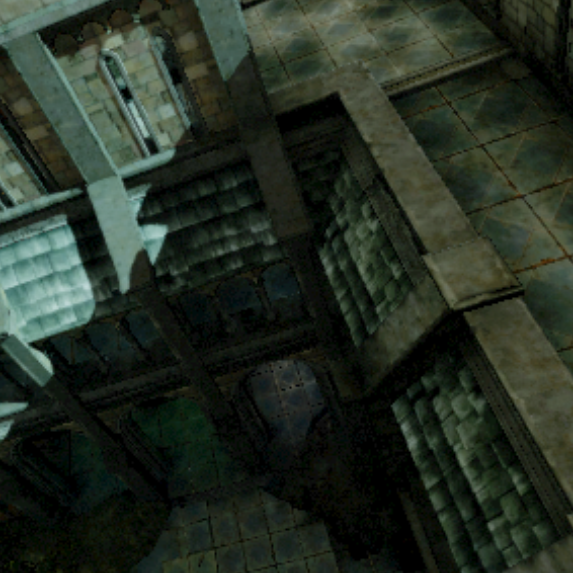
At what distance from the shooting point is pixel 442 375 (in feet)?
33.4

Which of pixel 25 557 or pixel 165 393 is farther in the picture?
pixel 25 557

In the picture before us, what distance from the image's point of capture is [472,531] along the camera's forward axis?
945cm

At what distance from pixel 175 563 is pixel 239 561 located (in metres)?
1.86

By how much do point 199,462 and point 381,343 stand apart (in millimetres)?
11860

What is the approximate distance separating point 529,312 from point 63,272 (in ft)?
28.6

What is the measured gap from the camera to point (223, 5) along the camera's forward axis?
10133 mm

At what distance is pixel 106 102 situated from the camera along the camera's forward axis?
36.6 ft

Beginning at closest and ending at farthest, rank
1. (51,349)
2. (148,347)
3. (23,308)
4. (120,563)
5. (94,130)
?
(94,130)
(23,308)
(51,349)
(148,347)
(120,563)

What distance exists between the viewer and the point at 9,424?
15.9 meters

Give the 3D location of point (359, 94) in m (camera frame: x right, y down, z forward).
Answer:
(1.29, -3.59, 12.13)

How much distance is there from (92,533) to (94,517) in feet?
1.50

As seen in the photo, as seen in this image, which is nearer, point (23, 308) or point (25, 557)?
point (23, 308)

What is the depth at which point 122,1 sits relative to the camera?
9.76 metres

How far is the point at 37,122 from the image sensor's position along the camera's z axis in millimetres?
11086

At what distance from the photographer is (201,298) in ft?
56.9

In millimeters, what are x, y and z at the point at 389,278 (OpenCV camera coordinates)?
(1596, -190, 11202)

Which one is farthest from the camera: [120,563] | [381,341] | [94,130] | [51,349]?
[120,563]

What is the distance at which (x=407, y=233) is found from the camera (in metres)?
10.9

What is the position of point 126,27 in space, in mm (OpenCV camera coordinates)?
(-2671, -4359, 10188)

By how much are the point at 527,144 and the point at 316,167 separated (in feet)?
12.0

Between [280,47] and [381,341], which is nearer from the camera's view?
[381,341]

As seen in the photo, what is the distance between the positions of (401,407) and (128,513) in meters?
12.0
